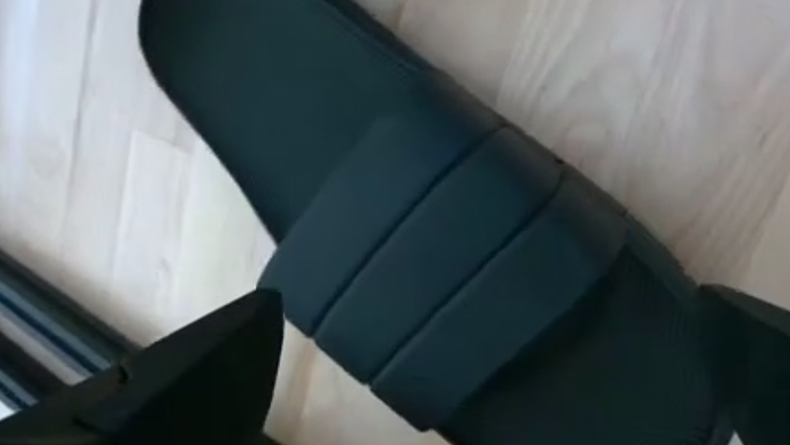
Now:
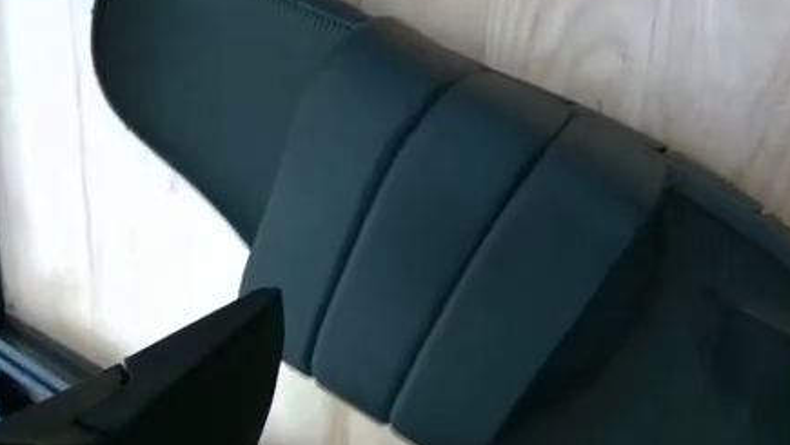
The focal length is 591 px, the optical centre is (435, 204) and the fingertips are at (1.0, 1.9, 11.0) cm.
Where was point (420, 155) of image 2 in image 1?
[445, 197]
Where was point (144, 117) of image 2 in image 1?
[186, 94]
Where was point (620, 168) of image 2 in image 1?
[594, 228]
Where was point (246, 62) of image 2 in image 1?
[292, 62]
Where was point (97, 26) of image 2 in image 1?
[148, 1]
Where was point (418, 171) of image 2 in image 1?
[442, 206]
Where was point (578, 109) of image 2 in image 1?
[566, 169]
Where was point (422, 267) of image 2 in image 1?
[427, 278]
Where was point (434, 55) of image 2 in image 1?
[472, 112]
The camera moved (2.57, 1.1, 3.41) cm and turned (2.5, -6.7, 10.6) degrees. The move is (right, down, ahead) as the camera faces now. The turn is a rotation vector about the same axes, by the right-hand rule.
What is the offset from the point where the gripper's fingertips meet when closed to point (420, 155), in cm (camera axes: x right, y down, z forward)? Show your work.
In image 1: (445, 197)
Lens distortion: small
Without the rotation = (445, 197) rotated by (-2.5, 6.7, -10.6) degrees = (515, 215)
Disparity in x = 515 - 420 = 95 px
Pixels from centre = 515 - 435 = 80 px
Depth = (focal length · move right - pixels from centre · move ahead) / disparity = (591 · 2.57 - 80 · 3.41) / 95 = (1518.87 - 272.8) / 95 = 1246.07 / 95 = 13.1 cm
Right of the camera = (x - centre x) · depth / focal length = (420 - 435) · 13.1 / 591 = -0.3 cm
Down from the camera = (y - centre y) · depth / focal length = (155 - 204) · 13.1 / 591 = -1.1 cm
Offset = (right, down, depth) - fingertips = (-0.3, -1.1, 13.1) - (1.0, 1.9, 11.0) = (-1.3, -3.0, 2.1) cm
Between the fingers? no
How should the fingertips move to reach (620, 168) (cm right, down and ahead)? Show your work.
In image 1: (594, 228)
Lens distortion: small
Without the rotation = (594, 228) rotated by (-2.5, 6.7, -10.6) degrees = (675, 218)
Disparity in x = 675 - 620 = 55 px
Pixels from centre = 675 - 435 = 240 px
Depth = (focal length · move right - pixels from centre · move ahead) / disparity = (591 · 2.57 - 240 · 3.41) / 55 = (1518.87 - 818.4) / 55 = 700.47 / 55 = 12.7 cm
Right of the camera = (x - centre x) · depth / focal length = (620 - 435) · 12.7 / 591 = 4.0 cm
Down from the camera = (y - centre y) · depth / focal length = (168 - 204) · 12.7 / 591 = -0.8 cm
Offset = (right, down, depth) - fingertips = (4.0, -0.8, 12.7) - (1.0, 1.9, 11.0) = (3.0, -2.7, 1.7) cm
Between the fingers? no
